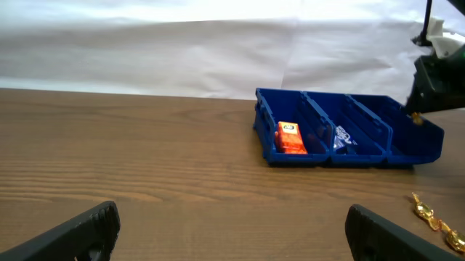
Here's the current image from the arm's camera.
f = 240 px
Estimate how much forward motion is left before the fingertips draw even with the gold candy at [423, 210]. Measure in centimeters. ~19.0cm.
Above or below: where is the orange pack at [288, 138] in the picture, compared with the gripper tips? Above.
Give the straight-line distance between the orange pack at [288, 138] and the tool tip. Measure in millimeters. ~317mm.
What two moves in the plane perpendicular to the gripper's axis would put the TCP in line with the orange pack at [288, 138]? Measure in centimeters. Right: 8.3cm; down: 11.3cm.
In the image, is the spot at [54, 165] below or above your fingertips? Above.
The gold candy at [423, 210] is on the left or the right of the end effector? Right.
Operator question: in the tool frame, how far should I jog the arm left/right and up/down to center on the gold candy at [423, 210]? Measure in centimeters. Right: 26.4cm; down: 17.2cm.
